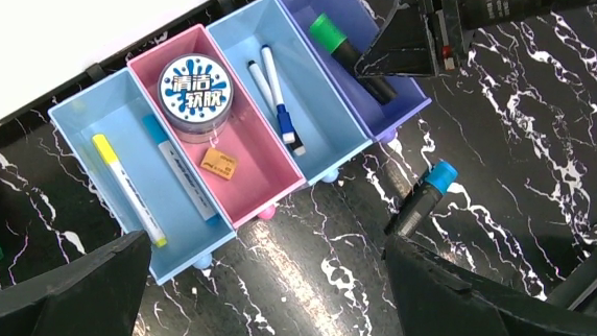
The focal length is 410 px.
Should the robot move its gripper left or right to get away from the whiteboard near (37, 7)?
right
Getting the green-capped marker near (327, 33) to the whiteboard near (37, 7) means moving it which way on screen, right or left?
left
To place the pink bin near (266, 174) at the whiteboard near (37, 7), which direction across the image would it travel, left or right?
left
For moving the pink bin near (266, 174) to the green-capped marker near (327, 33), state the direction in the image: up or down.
up
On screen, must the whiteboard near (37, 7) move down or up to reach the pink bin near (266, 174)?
down
